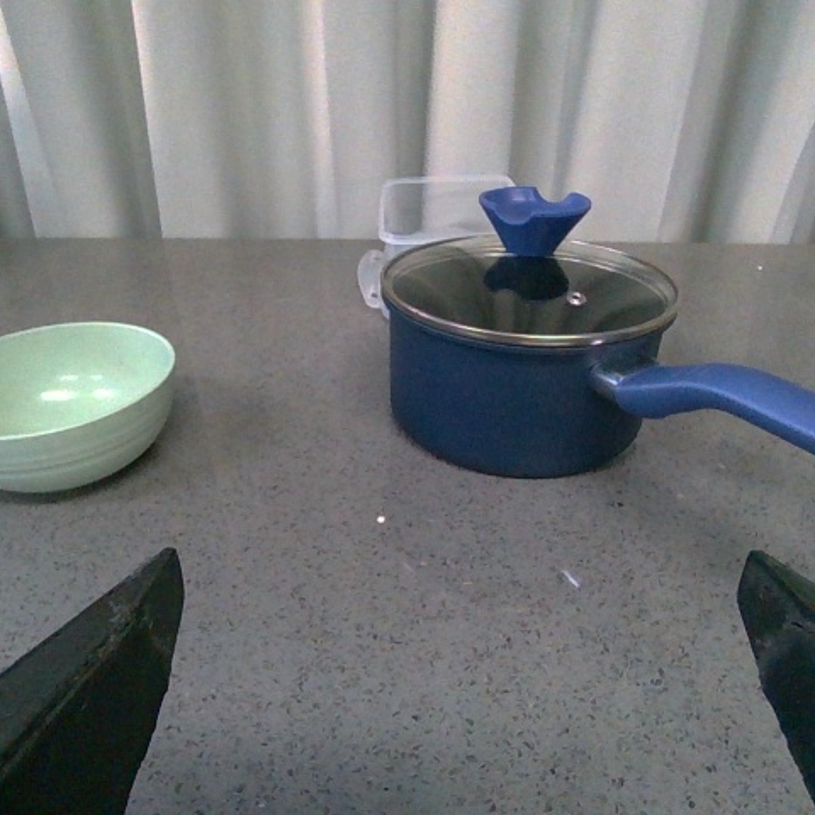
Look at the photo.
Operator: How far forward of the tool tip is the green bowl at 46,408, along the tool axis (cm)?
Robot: Something like 28.8cm.
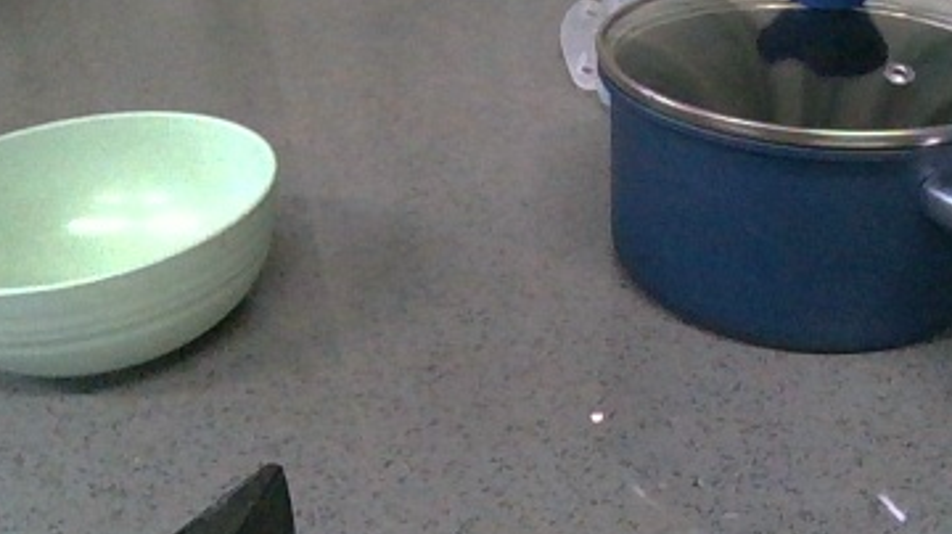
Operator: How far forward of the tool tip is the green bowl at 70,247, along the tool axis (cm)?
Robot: Something like 28.7cm.
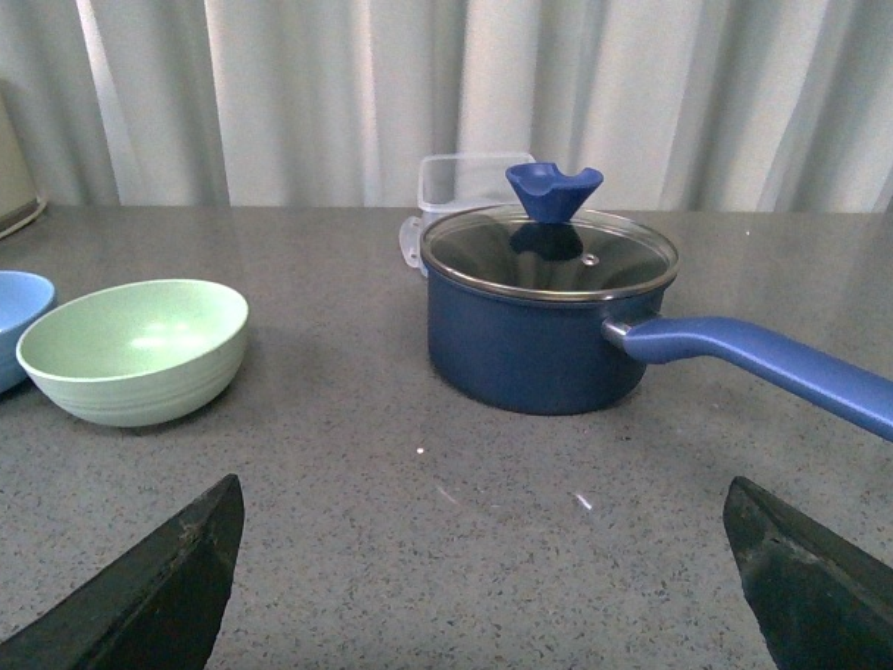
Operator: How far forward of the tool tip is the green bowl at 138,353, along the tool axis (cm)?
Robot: Something like 29.1cm.
